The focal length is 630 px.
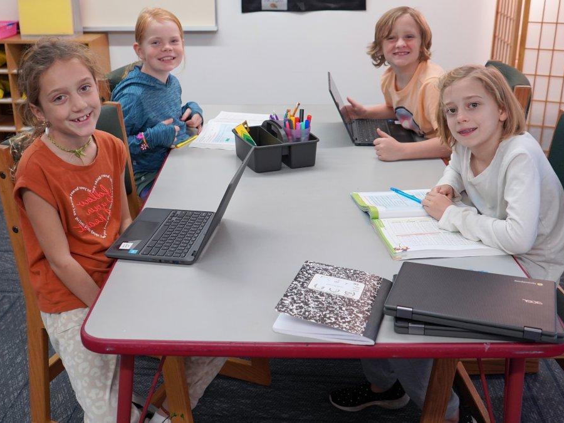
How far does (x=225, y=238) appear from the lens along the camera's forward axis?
4.70ft

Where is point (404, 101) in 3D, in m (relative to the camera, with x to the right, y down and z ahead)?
(0.45, -0.40, 2.28)

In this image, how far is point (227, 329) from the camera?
1079mm

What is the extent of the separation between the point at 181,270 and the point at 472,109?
79 cm

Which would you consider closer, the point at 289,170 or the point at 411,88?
the point at 289,170

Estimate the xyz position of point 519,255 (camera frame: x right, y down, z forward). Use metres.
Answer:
(0.58, 0.11, 1.50)

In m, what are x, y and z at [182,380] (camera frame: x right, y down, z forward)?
(-0.21, 0.36, 1.35)

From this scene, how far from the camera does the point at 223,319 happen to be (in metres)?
1.11

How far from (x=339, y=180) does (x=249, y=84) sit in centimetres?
237

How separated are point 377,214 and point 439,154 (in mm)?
588

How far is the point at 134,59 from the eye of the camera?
154 inches

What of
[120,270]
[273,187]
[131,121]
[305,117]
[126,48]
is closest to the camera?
[120,270]

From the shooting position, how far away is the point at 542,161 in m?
1.46

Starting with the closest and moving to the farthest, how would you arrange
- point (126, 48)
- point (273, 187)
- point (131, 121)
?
1. point (273, 187)
2. point (131, 121)
3. point (126, 48)

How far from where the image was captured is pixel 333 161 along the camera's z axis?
6.48ft

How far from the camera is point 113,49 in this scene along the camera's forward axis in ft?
12.9

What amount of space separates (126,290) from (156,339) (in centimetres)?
19

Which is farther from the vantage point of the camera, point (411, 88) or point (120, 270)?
point (411, 88)

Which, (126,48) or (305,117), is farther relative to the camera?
(126,48)

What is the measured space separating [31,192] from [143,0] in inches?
106

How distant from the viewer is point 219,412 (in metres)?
1.91

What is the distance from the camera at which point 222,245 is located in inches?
54.9

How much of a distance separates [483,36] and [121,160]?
2888 mm
